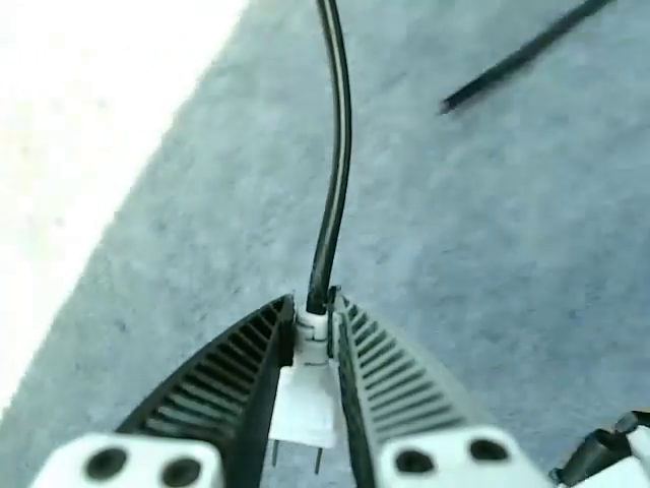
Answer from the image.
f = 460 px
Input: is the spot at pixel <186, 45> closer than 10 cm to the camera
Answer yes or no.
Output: no
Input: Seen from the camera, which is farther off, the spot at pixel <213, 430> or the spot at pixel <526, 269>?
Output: spot at pixel <526, 269>
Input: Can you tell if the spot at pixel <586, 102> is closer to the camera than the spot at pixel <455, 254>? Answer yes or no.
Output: yes
